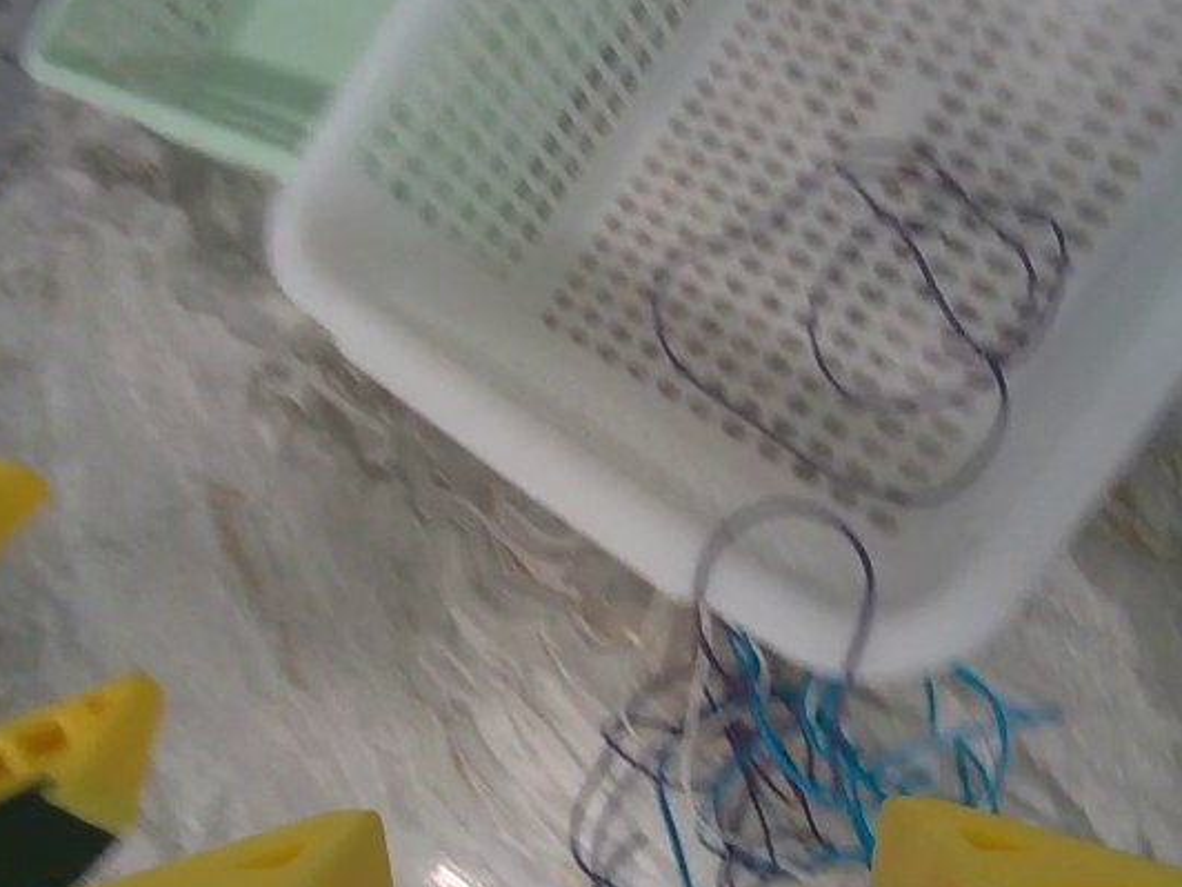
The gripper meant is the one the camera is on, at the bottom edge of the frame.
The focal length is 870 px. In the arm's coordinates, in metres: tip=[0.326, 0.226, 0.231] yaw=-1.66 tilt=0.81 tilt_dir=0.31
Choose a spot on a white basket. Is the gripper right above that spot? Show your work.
White basket: pixel (532, 138)
Spot straight below the gripper: (871, 793)
Gap right in the picture ≈ -0.098 m
Gap up in the picture ≈ 0.243 m
Picture right, in the arm's axes = (cos(yaw), sin(yaw)) = (cos(-1.66), sin(-1.66)) = (-0.089, -0.996)
Picture up, in the arm's axes = (-sin(yaw), cos(yaw)) = (0.996, -0.089)
Move = gap right × picture right + gap up × picture up = -0.098 × (-0.089, -0.996) + 0.243 × (0.996, -0.089) = (0.251, 0.076) m
New position = tip + move = (0.326, 0.226) + (0.251, 0.076) = (0.577, 0.302) m
Distance to move = √(0.251² + 0.076²) = 0.262 m
Lined up (within 0.02 m)? 0.262 ≥ 0.02, so no
